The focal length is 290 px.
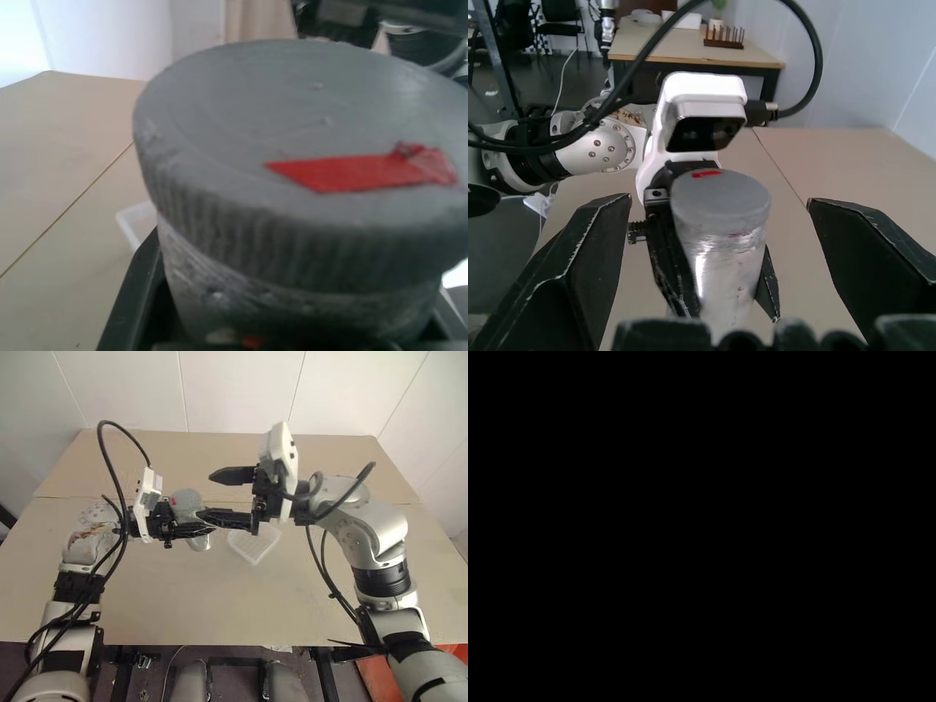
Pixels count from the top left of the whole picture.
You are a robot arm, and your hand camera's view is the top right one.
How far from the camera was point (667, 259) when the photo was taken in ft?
0.412

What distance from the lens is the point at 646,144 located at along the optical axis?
0.250 m

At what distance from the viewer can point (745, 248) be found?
0.373 ft

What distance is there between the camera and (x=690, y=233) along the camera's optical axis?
112mm

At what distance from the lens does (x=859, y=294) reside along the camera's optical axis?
76mm

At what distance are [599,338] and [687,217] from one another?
51mm

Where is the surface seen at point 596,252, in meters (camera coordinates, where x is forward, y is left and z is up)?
(0.070, 0.025, -0.019)

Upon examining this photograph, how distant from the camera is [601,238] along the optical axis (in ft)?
0.244

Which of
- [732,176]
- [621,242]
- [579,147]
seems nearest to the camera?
[621,242]

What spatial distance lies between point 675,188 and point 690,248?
3.0 centimetres

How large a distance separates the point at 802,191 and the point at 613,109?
0.412 m

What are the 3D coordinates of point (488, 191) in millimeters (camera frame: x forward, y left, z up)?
(251, 185, -15)

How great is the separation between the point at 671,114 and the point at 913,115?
2.499 ft

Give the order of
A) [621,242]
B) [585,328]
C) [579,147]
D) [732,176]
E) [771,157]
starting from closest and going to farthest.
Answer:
[585,328], [621,242], [732,176], [579,147], [771,157]

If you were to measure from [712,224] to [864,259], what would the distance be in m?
0.052

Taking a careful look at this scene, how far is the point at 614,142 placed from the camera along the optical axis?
0.787 feet

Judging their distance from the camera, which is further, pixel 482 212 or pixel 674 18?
pixel 482 212

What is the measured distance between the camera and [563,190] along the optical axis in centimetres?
44.8

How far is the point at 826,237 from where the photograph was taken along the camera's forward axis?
0.092 meters

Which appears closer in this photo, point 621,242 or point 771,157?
point 621,242

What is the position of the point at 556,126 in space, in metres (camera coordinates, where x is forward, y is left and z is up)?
(0.234, 0.115, 0.040)

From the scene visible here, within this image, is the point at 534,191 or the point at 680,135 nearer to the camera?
the point at 680,135
